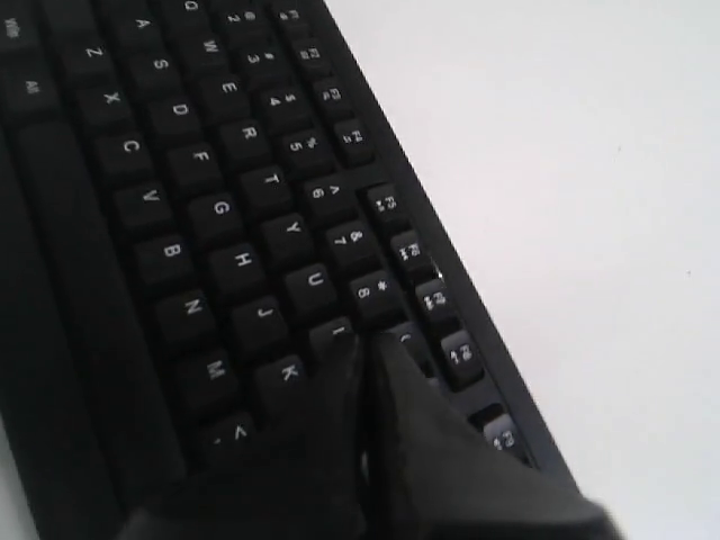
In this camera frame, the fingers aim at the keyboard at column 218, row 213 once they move up.
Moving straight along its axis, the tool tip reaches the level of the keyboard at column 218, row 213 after 70 mm.
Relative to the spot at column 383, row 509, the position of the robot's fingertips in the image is higher.
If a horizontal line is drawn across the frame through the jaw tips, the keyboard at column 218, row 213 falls above it.
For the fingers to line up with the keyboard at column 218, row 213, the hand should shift 46 mm left.
